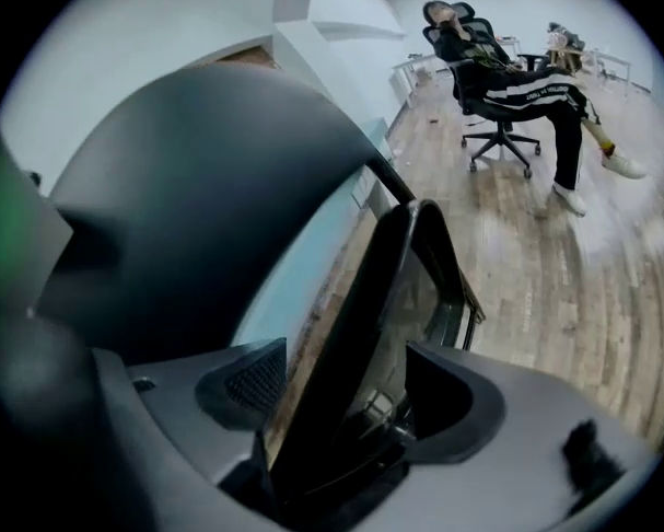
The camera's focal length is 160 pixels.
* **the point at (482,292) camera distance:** 0.571 metres
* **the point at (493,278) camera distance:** 0.560 metres
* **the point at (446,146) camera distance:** 1.090 metres
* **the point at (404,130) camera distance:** 1.628 metres
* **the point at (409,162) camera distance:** 1.260 metres
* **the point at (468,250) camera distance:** 0.684 metres
